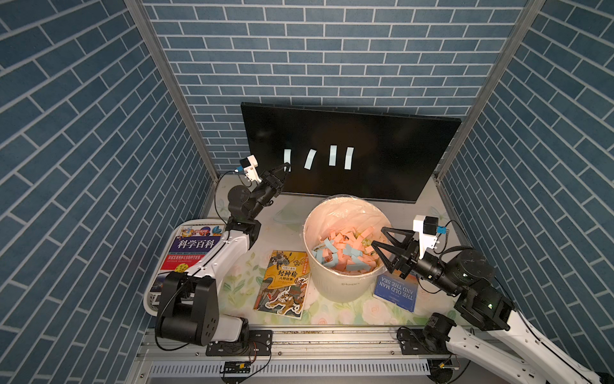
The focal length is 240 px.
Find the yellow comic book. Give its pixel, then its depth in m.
(283, 291), 0.837 m
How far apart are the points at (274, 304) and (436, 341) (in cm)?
50.5
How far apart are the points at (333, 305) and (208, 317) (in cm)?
49.6
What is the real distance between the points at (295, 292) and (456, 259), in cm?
55.4
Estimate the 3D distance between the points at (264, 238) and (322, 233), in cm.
32.0
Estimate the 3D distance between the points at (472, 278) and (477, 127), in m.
0.80
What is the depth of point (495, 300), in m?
0.48
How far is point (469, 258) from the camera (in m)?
0.45
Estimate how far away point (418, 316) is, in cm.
81.0
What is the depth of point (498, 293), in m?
0.48
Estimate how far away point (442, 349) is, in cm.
66.5
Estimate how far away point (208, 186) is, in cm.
121.4
